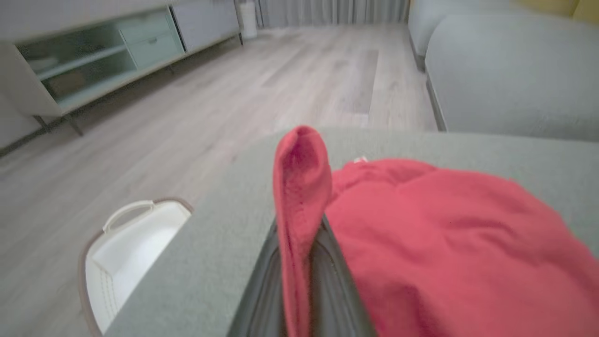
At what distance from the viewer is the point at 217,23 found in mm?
2038

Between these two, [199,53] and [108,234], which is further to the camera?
[199,53]

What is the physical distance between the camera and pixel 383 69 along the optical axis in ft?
5.104

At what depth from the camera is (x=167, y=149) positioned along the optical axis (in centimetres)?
103.9

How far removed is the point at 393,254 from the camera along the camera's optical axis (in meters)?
0.129

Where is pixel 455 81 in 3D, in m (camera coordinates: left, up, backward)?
(-0.509, 0.320, -0.735)

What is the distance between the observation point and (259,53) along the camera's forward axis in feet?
7.113

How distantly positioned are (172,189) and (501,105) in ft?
3.233

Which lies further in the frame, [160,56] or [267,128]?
[160,56]

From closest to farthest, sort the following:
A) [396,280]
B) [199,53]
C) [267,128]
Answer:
[396,280] < [267,128] < [199,53]

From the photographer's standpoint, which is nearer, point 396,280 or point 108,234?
point 396,280

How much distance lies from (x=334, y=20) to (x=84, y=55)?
110.16 inches

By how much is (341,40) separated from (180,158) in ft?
6.772

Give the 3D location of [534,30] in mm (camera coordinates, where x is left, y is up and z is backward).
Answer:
(-747, 473, -677)

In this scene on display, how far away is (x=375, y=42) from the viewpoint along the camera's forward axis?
210.2cm

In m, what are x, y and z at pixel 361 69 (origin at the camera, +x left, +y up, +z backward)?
(-0.435, 0.769, -1.595)

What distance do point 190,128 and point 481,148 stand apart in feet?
3.989

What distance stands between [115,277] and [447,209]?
656 millimetres

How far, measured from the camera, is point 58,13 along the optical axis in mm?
1240

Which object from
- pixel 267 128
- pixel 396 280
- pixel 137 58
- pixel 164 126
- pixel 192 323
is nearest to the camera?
pixel 396 280

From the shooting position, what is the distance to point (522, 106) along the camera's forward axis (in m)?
0.427

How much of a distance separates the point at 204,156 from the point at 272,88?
2.433 ft

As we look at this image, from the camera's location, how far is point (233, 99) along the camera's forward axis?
1392 mm
